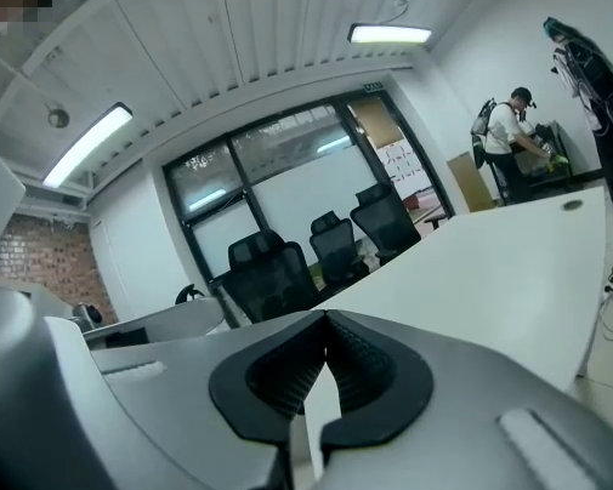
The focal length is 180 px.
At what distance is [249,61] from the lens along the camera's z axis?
1335 millimetres

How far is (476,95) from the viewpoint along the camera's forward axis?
4.459 feet

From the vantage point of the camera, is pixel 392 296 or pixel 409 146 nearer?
pixel 392 296

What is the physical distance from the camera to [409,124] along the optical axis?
213.1 cm

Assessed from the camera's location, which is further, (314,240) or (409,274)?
(314,240)

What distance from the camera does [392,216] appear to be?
1.457 metres

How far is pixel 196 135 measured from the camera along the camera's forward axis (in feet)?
5.954

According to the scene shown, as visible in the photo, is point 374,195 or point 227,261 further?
point 227,261

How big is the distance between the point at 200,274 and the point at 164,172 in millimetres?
1407

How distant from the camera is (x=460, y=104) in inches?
65.04

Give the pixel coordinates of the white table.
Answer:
[482,268]

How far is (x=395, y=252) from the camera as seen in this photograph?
44.46 inches

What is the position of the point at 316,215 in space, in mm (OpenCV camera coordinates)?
(115, -358, 2171)

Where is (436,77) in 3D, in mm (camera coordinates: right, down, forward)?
(1933, -2514, 1644)

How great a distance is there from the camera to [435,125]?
1.900m

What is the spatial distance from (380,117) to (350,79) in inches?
28.08

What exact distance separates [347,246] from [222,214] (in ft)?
4.884

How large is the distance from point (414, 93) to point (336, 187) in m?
1.956
